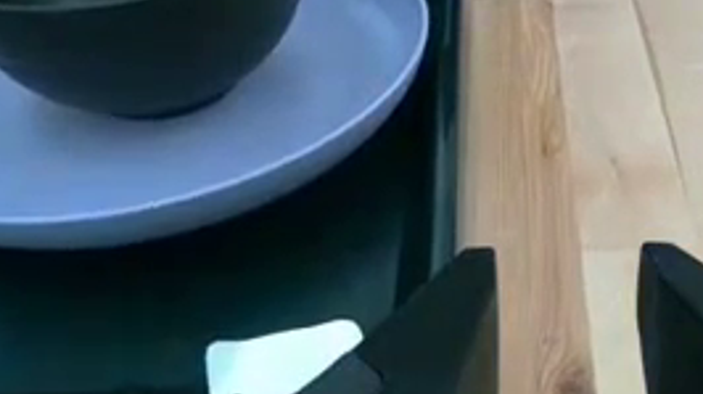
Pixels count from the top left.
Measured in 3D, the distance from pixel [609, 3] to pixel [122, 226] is 285 millimeters.
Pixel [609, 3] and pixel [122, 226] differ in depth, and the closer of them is pixel [122, 226].
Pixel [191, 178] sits 372 millimeters from the camera.
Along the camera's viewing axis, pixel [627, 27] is 432 millimeters out.
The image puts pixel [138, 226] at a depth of 311 millimeters.
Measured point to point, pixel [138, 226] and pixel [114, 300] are 36 millimeters apart.
